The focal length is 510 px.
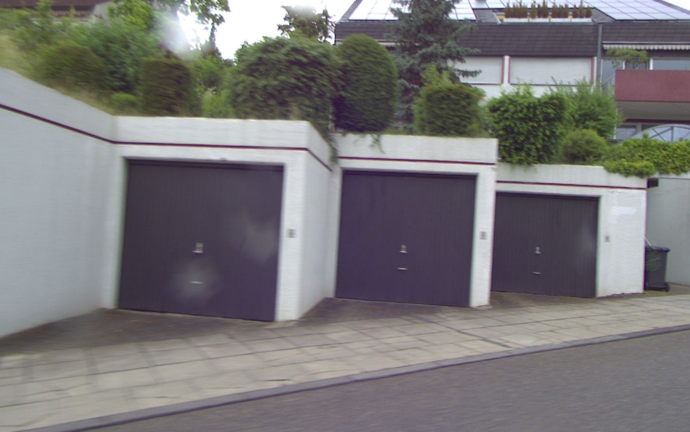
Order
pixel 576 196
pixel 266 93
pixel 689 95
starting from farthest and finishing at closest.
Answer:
pixel 689 95 → pixel 576 196 → pixel 266 93

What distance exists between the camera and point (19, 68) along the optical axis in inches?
239

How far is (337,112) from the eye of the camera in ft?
31.0

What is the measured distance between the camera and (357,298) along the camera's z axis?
894 centimetres

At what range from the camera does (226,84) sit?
8809 mm

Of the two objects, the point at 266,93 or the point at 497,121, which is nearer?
the point at 266,93

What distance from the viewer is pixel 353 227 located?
9249 millimetres

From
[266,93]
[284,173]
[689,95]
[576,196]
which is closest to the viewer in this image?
[284,173]

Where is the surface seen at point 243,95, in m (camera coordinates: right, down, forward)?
(-1.73, -1.97, 8.62)

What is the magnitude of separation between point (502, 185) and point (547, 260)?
187 centimetres

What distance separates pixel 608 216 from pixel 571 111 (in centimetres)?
310

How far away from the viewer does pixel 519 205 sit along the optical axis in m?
11.4

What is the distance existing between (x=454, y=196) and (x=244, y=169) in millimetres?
3854

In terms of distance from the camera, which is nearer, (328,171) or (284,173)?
(284,173)

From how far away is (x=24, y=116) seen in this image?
5.79m

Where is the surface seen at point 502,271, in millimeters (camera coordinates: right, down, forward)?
(3510, 1184, 11357)

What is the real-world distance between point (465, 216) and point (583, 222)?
3.83m

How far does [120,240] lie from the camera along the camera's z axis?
24.4 feet

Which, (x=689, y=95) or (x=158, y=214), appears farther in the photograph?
(x=689, y=95)

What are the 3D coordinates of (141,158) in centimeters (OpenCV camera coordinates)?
(-302, -81, 751)

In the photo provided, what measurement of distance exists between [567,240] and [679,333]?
4640mm

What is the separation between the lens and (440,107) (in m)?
9.16

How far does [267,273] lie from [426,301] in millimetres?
3210
